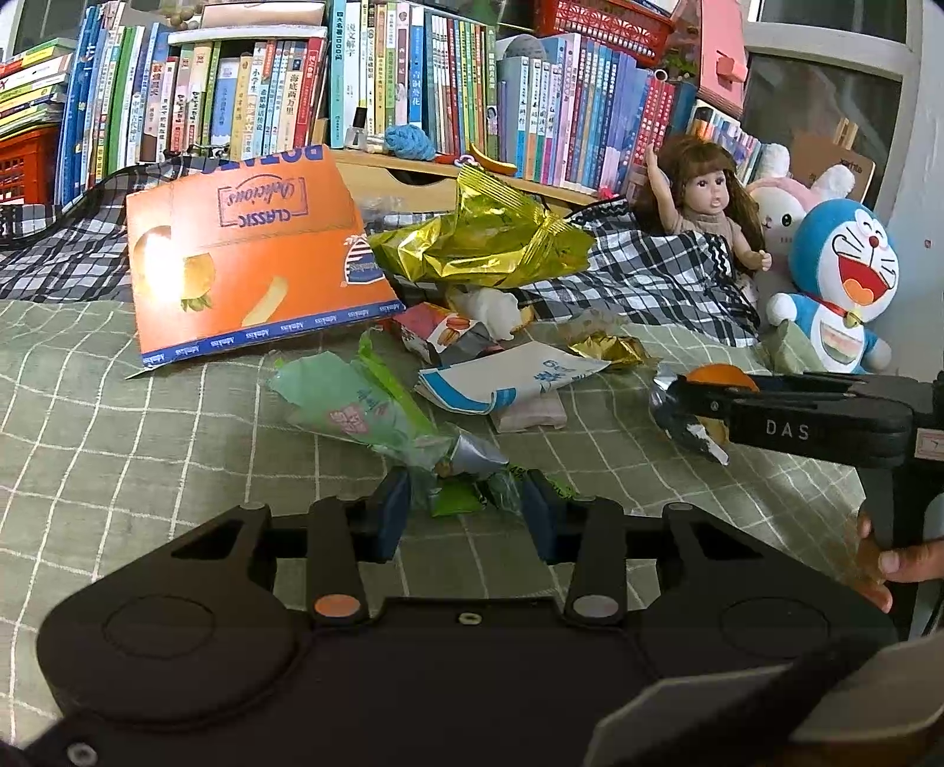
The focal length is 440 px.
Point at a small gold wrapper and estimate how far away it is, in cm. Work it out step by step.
Pixel: (608, 348)
Endpoints: (570, 344), (649, 357)
Apparent size = √((649 − 570)² + (357 − 344)²) = 80 px
Real size ≈ 5.6 cm
Depth = focal length × real size ÷ apparent size = 440 × 5.6 ÷ 80 = 30.8 cm
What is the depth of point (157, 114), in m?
0.365
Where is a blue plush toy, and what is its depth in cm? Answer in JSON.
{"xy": [838, 278], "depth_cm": 35.9}
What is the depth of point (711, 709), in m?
0.034
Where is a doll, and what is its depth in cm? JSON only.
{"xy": [708, 201], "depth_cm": 47.3}
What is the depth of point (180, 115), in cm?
38.4
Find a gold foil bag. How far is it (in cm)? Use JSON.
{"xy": [484, 242], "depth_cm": 26.2}
